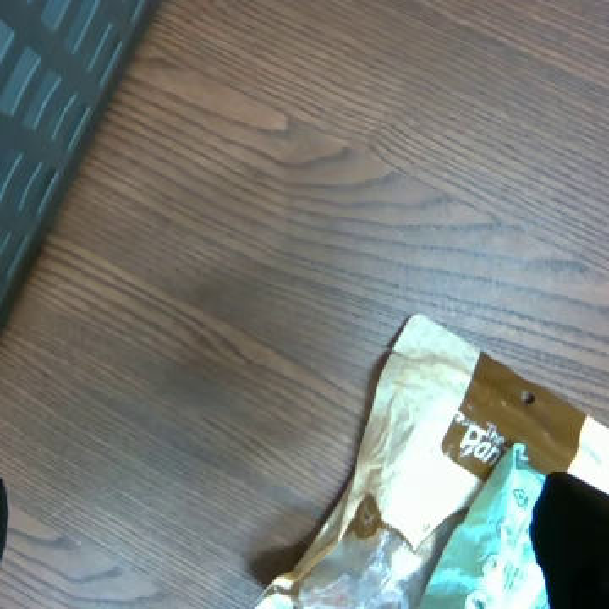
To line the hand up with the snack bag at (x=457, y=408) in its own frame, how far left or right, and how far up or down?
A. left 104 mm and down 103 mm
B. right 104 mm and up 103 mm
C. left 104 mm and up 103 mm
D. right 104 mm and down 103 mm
D.
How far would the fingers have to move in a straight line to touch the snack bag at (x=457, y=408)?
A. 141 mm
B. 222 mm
B.
